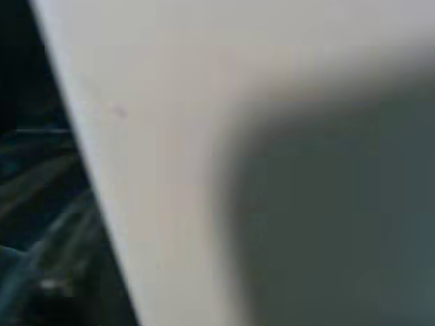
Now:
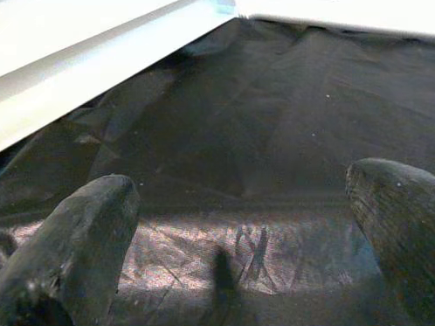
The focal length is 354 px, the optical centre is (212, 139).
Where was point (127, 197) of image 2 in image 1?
on the gripper
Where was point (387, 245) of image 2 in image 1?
on the gripper
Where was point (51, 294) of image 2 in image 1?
on the gripper
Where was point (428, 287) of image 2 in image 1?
on the gripper
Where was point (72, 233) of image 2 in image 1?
on the gripper
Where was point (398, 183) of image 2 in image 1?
on the gripper
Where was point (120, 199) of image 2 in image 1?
on the gripper
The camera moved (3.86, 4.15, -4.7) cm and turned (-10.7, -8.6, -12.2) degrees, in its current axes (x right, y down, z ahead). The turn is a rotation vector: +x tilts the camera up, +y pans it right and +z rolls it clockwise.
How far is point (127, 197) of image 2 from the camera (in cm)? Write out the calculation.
Match in image 1: it moves with the camera, so can't triangulate
Estimated depth: about 9.0 cm
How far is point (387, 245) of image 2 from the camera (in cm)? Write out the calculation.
Match in image 1: it moves with the camera, so can't triangulate
Estimated depth: about 8.1 cm
